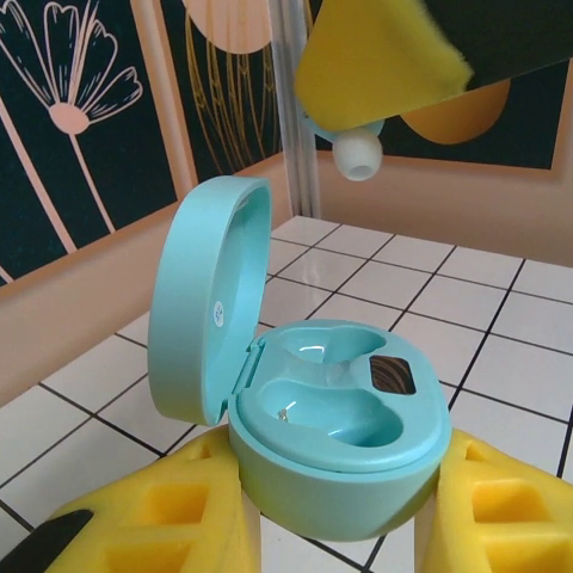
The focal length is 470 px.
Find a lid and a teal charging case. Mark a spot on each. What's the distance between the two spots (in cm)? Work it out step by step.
Lid: at (214, 262), depth ≈ 7.5 cm
Teal charging case: at (333, 402), depth ≈ 8.8 cm
Offset in the image plane ≈ 3.2 cm
Depth offset = 8.8 − 7.5 = 1.3 cm
Straight-line distance = √(offset in the image plane² + depth offset²) = √(3.2² + 1.3²) = 3.5 cm
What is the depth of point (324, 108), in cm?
10.6
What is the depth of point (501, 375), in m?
0.47
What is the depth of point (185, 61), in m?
0.60
